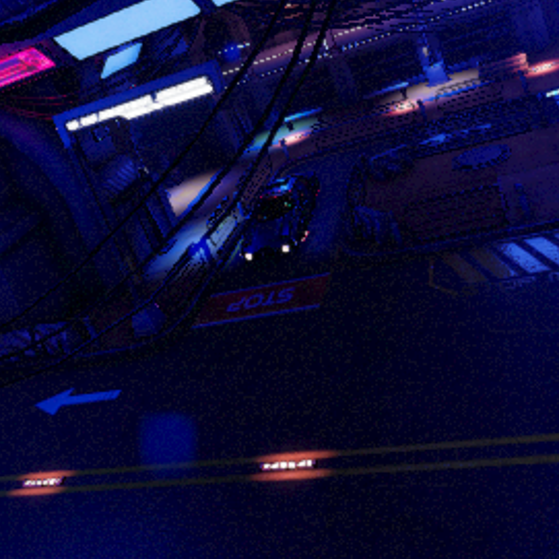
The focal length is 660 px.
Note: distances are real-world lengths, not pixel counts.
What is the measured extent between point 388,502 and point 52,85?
18.0 meters

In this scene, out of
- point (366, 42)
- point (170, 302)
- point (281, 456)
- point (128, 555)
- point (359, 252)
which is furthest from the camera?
point (366, 42)

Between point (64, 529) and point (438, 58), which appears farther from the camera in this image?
point (438, 58)

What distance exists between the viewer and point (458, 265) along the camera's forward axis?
18.6 meters

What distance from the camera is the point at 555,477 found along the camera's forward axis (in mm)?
11917

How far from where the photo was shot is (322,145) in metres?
32.4

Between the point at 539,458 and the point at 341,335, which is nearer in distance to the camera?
the point at 539,458

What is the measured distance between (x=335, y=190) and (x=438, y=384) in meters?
13.4

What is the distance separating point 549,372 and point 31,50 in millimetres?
16151

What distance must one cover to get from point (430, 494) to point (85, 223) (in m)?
15.3

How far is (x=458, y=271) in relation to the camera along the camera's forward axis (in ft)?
60.0

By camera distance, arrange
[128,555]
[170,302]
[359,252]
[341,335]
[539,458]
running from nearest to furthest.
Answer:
1. [539,458]
2. [128,555]
3. [341,335]
4. [359,252]
5. [170,302]

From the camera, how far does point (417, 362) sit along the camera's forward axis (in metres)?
15.6

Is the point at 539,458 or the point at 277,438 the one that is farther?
the point at 277,438

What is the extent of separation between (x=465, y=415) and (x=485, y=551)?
2.93m

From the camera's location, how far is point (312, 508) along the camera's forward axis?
13041 mm

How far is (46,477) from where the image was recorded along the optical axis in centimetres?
1656

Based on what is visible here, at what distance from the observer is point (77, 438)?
691 inches

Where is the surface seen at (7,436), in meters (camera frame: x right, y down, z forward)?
(-7.53, 4.10, 18.82)

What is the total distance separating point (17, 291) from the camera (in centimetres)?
2242

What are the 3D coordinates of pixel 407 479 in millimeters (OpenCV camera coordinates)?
(2156, 3298, 12885)

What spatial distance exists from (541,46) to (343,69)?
10344mm

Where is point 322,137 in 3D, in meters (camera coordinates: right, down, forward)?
(2.19, -7.53, 33.74)
